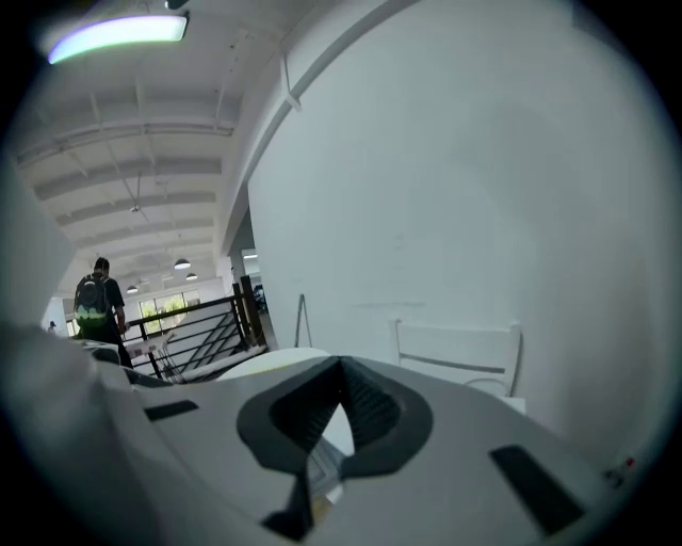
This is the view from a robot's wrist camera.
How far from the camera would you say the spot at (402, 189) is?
around 41.5 cm

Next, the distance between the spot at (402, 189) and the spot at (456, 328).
around 40.7 cm

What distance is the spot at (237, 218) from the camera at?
around 203.2 cm

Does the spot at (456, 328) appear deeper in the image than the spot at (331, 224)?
nope

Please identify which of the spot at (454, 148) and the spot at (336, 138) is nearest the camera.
the spot at (454, 148)

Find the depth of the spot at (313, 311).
around 83.0 cm

